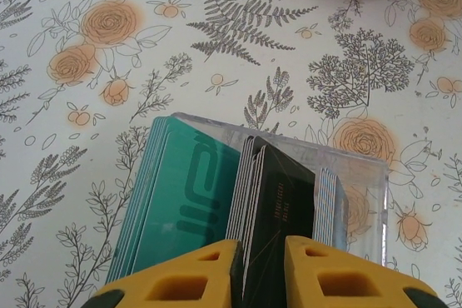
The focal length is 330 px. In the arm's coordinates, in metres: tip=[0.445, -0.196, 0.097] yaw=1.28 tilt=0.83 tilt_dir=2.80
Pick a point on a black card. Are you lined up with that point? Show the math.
Black card: pixel (276, 199)
Where the gripper would land if it went straight down: (259, 256)
Gap right in the picture ≈ 0.008 m
Gap up in the picture ≈ 0.023 m
Picture right, in the arm's axes = (cos(yaw), sin(yaw)) = (cos(1.28), sin(1.28)) = (0.287, 0.958)
Picture up, in the arm's axes = (-sin(yaw), cos(yaw)) = (-0.958, 0.287)
Move = gap right × picture right + gap up × picture up = 0.008 × (0.287, 0.958) + 0.023 × (-0.958, 0.287) = (-0.020, 0.014) m
Target = tip + move = (0.445, -0.196) + (-0.020, 0.014) = (0.425, -0.182) m
Length of the move = √((-0.020)² + 0.014²) = 0.024 m
Lined up (within 0.02 m)? 0.024 ≥ 0.02, so no
